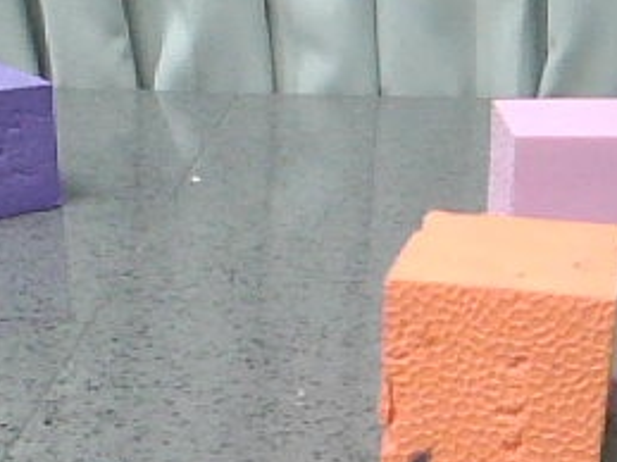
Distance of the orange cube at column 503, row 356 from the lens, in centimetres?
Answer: I'd say 29.7 centimetres.
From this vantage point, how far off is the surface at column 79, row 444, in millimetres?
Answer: Close to 340 millimetres.
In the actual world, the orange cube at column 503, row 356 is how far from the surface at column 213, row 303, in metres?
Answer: They're about 0.168 metres apart.
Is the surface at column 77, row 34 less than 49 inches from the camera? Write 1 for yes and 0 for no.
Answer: 1
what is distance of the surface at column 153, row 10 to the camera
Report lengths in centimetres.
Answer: Looks like 78.8 centimetres.
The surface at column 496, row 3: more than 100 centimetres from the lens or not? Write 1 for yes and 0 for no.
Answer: 0
